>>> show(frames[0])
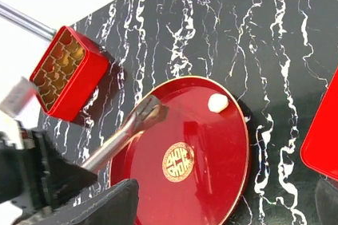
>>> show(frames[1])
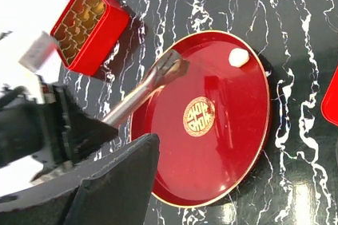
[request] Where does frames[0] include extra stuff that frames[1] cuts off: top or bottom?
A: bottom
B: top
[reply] B
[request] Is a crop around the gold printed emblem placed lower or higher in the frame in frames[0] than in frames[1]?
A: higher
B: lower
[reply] B
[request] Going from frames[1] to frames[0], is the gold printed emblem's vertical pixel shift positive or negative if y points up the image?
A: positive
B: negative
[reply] B
